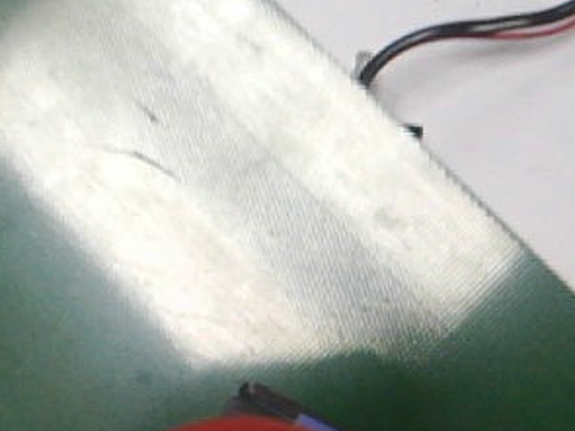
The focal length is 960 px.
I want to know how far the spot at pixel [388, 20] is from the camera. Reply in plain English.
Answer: It's about 27.9 cm away.
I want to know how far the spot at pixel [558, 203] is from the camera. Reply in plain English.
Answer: It's about 27.3 cm away.
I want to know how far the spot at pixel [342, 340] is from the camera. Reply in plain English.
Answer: It's about 19.6 cm away.
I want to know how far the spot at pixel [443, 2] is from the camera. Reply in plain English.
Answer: It's about 28.1 cm away.
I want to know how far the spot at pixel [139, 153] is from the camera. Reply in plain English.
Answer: It's about 20.4 cm away.
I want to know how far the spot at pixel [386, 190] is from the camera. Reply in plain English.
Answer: It's about 20.1 cm away.
